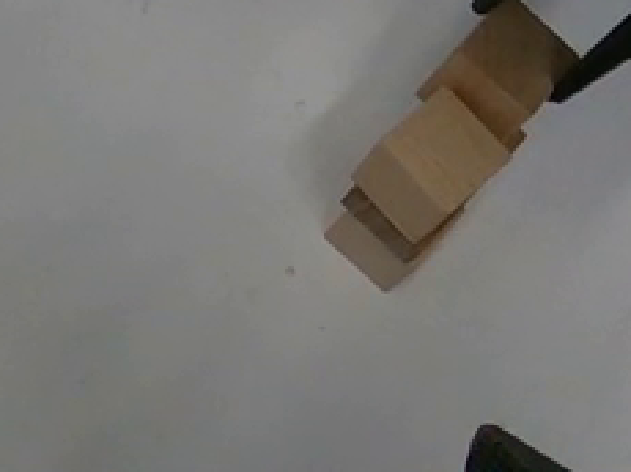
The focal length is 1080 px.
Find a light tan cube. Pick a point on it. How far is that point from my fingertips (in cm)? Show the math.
Where the fingertips would meet: at (148, 445), depth ≈ 14.9 cm
Light tan cube: at (434, 160), depth ≈ 31.3 cm
Forward = object depth − fingertip depth = 31.3 − 14.9 = 16.4 cm
Right of the fingertips ≈ 7.7 cm
Down from the fingertips ≈ -6.3 cm
Distance = √(forward² + right² + down²) = √(16.4² + 7.7² + (-6.3)²) = 19.2 cm
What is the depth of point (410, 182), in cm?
31.3
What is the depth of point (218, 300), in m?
0.37
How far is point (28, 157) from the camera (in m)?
0.37
